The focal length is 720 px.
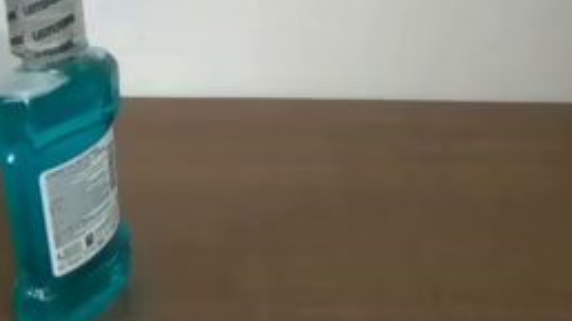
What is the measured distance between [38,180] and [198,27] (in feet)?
1.068

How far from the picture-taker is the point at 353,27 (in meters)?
0.608

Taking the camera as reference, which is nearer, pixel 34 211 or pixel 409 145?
pixel 34 211

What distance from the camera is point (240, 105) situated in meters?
0.619

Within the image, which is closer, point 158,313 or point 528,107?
point 158,313

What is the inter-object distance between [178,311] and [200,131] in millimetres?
221

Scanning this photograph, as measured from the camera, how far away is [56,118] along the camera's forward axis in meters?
0.299

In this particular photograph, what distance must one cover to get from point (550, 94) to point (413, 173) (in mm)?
196

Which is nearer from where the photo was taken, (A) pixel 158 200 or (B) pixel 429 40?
(A) pixel 158 200

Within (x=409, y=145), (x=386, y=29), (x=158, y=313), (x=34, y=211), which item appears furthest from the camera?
(x=386, y=29)

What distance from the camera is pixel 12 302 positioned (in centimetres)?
37.6

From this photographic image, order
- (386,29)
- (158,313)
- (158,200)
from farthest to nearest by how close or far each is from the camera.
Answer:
1. (386,29)
2. (158,200)
3. (158,313)

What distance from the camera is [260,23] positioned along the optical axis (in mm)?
604

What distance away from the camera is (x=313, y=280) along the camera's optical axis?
1.327 ft

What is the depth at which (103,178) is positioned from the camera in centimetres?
33.7

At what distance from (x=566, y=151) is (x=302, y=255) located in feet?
0.822

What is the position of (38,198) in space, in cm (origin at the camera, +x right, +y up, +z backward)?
(-10.9, -1.7, -30.9)

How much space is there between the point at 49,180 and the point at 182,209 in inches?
6.48

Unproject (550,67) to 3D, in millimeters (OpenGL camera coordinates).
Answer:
(225, 79, -632)

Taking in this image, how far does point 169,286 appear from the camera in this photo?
0.394 m

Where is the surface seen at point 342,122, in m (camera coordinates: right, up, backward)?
(0.045, 0.030, -0.593)

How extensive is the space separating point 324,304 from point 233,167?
6.39 inches

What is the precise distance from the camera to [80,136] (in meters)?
0.314
